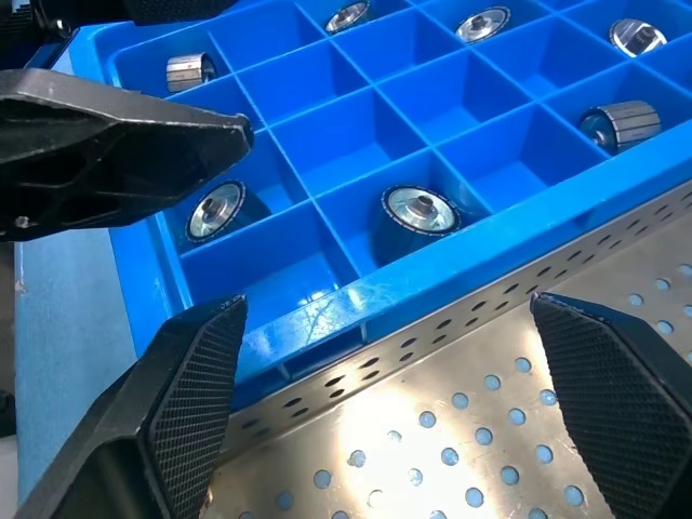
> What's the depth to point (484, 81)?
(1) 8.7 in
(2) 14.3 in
1
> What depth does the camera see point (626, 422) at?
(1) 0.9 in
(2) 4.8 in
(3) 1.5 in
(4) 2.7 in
4
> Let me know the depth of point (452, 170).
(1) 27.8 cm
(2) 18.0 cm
2
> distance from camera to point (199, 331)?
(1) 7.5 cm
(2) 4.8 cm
1
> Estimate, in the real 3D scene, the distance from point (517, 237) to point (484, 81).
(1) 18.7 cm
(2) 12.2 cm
2
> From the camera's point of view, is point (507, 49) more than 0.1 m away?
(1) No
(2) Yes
2
